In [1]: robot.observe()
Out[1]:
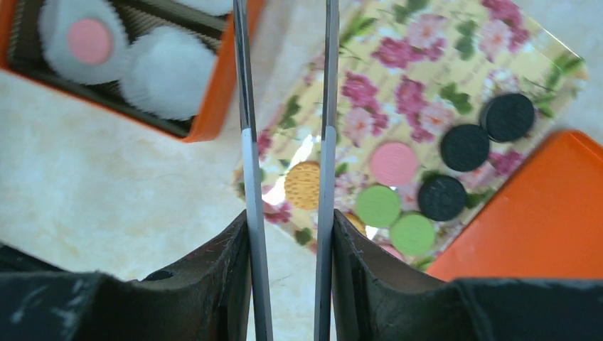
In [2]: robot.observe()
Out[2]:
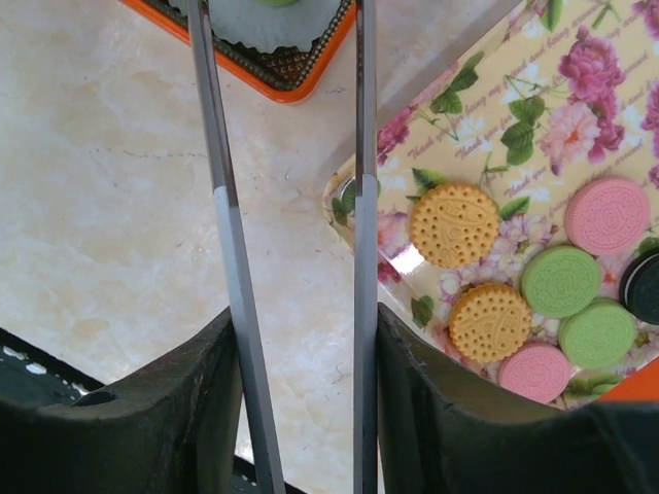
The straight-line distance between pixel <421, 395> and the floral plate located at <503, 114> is 206mm.
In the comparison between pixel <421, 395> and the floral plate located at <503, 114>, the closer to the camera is pixel <421, 395>.
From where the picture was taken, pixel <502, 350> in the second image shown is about 268mm away.
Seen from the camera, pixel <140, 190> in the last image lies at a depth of 249mm.
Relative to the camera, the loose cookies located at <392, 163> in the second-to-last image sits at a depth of 301mm.
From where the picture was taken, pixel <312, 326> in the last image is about 275mm away.
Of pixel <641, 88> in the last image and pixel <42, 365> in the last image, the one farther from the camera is pixel <42, 365> in the last image.
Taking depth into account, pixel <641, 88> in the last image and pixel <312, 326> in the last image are 226mm apart.
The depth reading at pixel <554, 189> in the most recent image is 252mm.
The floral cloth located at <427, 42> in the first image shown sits 292mm from the camera.
